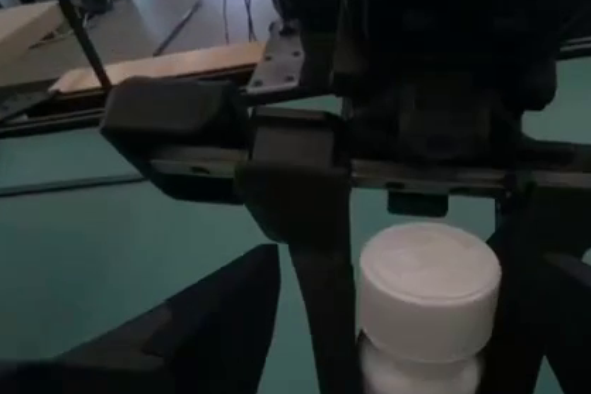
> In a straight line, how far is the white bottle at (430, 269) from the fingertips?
13 millimeters
